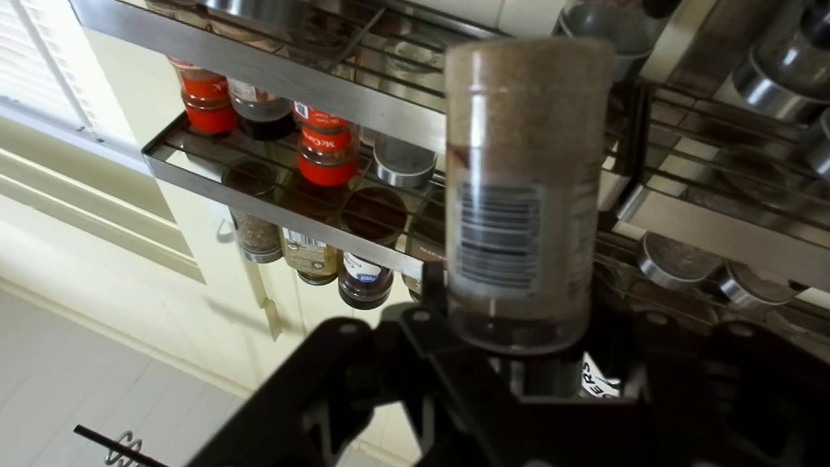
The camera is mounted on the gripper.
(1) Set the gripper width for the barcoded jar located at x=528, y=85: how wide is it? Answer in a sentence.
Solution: The width across the barcoded jar located at x=528, y=85 works out to 0.039m.
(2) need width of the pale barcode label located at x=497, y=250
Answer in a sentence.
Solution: A gripper closing on the pale barcode label located at x=497, y=250 needs an opening of about 0.022m.
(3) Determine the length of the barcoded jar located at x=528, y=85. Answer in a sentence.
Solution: At full length, the barcoded jar located at x=528, y=85 measures close to 0.081m.
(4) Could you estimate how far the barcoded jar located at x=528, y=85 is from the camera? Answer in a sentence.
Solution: The range from the camera to the barcoded jar located at x=528, y=85 is 0.108m.
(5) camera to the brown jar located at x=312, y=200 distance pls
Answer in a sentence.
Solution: The depth at the brown jar located at x=312, y=200 is 0.355m.
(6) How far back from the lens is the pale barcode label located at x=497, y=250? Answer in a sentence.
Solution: The picture puts the pale barcode label located at x=497, y=250 at a depth of 0.124m.
